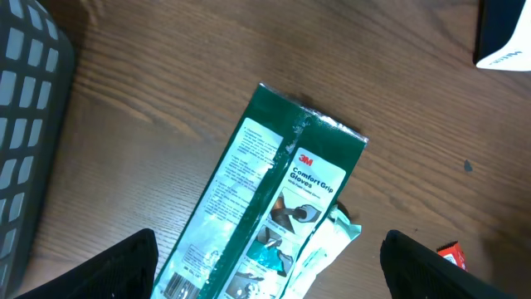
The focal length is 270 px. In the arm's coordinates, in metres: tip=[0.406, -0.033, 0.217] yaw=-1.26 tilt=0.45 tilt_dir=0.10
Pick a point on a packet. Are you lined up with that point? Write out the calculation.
Packet: pixel (292, 153)
Spot straight below the gripper: (247, 176)
Gap right in the picture ≈ 0.049 m
Gap up in the picture ≈ 0.026 m
Picture right, in the arm's axes = (cos(yaw), sin(yaw)) = (cos(-1.26), sin(-1.26)) = (0.306, -0.952)
Picture up, in the arm's axes = (-sin(yaw), cos(yaw)) = (0.952, 0.306)
Move = gap right × picture right + gap up × picture up = 0.049 × (0.306, -0.952) + 0.026 × (0.952, 0.306) = (0.040, -0.039) m
New position = tip + move = (0.406, -0.033) + (0.040, -0.039) = (0.446, -0.072) m
Length of the move = √(0.040² + (-0.039)²) = 0.056 m
Lined up (within 0.02 m)? 0.056 ≥ 0.02, so no
